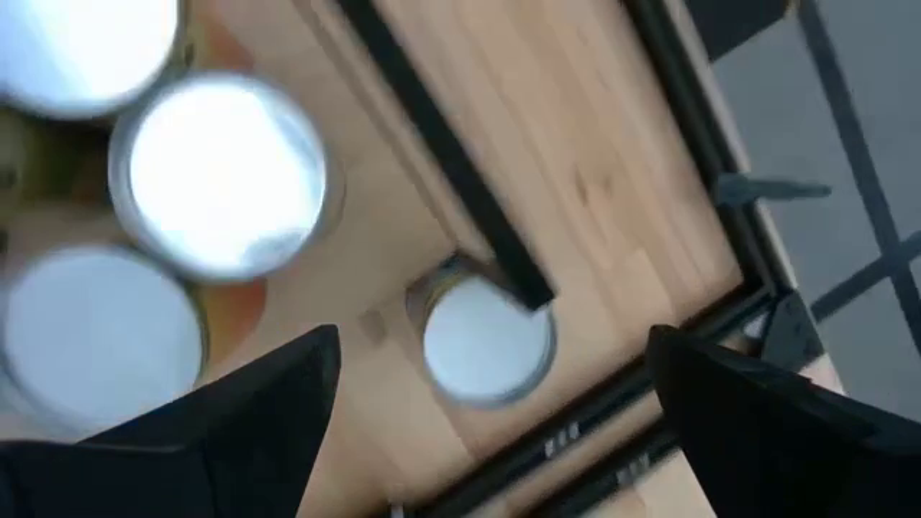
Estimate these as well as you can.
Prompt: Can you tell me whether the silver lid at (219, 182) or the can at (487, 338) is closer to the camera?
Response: silver lid

